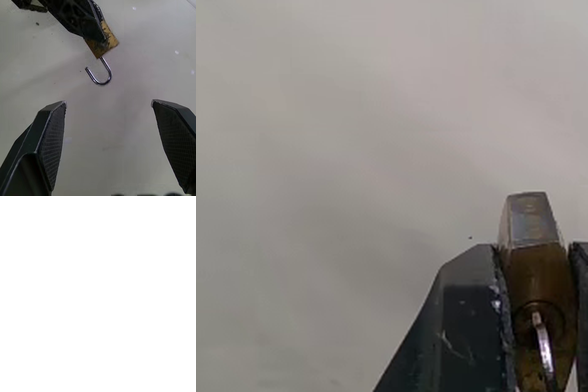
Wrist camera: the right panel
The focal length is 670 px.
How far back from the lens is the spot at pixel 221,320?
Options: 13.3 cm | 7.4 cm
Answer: 13.3 cm
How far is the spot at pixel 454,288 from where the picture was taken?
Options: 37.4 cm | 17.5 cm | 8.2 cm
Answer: 8.2 cm
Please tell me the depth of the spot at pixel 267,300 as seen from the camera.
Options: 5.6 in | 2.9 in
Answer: 5.6 in
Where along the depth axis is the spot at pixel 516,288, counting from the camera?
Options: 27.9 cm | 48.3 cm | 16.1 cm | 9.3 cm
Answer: 9.3 cm
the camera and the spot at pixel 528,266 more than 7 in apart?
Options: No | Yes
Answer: No
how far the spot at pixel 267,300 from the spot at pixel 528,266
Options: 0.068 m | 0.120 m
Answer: 0.068 m
